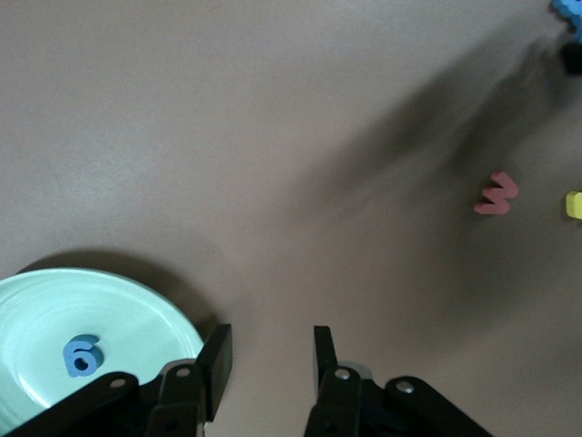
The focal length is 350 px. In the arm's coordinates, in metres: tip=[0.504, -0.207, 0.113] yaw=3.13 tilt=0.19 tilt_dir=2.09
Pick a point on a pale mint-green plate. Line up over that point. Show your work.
Pale mint-green plate: at (51, 305)
Where the gripper would land: (265, 263)
Offset right in the picture ≈ -0.165 m
Offset up in the picture ≈ -0.024 m
Picture right, in the arm's axes = (cos(yaw), sin(yaw)) = (cos(3.13), sin(3.13)) = (-1.000, 0.012)
Picture up, in the arm's axes = (-sin(yaw), cos(yaw)) = (-0.012, -1.000)
Move = offset right × picture right + offset up × picture up = -0.165 × (-1.000, 0.012) + (-0.024) × (-0.012, -1.000) = (0.165, 0.022) m
Goal = tip + move = (0.504, -0.207) + (0.165, 0.022) = (0.669, -0.185) m
Distance to move = √(0.165² + 0.022²) = 0.166 m
Lined up before moving (within 0.02 m)? 0.166 ≥ 0.02, so no
